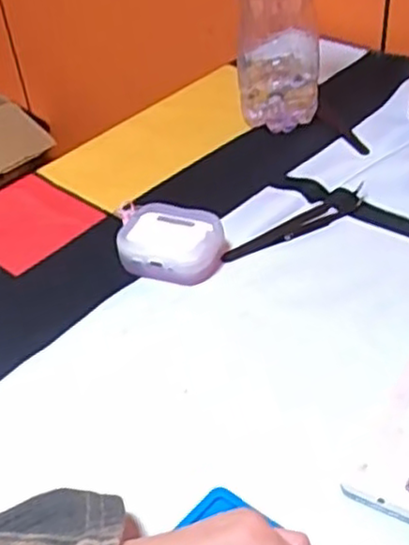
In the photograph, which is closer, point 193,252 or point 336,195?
point 193,252

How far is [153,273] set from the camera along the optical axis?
0.47 m

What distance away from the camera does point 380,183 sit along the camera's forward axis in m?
0.53

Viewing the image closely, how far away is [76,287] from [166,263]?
0.06 m

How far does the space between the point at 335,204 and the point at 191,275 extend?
126 millimetres

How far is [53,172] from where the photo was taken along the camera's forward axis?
0.60 meters

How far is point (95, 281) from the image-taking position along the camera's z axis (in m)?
0.47

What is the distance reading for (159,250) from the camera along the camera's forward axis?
47.0 cm

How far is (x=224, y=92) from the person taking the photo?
2.144 feet

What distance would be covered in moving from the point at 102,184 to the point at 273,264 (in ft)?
0.66

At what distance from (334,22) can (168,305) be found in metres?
0.45

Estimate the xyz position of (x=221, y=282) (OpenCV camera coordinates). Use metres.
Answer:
(0.012, 0.007, 0.469)

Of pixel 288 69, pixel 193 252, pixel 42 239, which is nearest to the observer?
pixel 193 252

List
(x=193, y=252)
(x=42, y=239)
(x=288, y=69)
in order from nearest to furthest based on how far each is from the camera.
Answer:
(x=193, y=252)
(x=42, y=239)
(x=288, y=69)

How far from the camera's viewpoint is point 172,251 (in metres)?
0.47

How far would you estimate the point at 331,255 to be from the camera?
0.48 m

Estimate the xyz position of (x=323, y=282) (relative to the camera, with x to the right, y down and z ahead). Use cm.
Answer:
(7.6, 0.7, 45.7)

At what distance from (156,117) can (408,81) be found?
222 millimetres

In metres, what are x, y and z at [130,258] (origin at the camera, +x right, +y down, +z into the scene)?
(-0.048, -0.008, 0.473)

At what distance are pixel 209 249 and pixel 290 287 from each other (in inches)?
2.25

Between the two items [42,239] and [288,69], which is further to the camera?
[288,69]

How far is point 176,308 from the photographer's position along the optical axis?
1.483 feet
